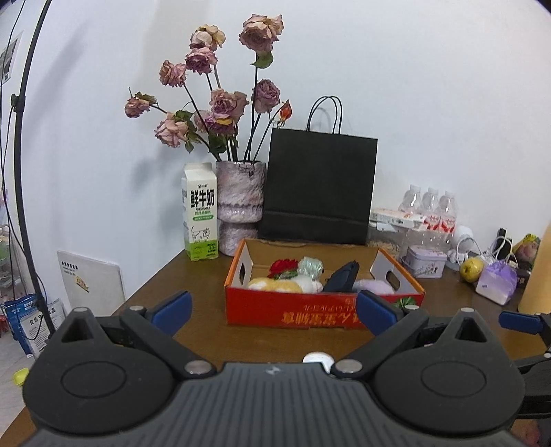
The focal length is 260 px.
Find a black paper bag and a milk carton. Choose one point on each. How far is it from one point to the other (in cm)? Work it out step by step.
Black paper bag: pixel (318, 188), depth ≈ 57.9 cm
Milk carton: pixel (198, 179), depth ≈ 55.6 cm
Offset across the image ≈ 27.4 cm
Depth offset = 57.9 − 55.6 = 2.3 cm
Distance = √(offset across the image² + depth offset²) = √(27.4² + 2.3²) = 27.5 cm
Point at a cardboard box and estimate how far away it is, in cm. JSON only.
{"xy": [247, 308], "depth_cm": 36.7}
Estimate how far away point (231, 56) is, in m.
0.605
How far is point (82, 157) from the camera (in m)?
0.737
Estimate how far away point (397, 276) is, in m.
0.463
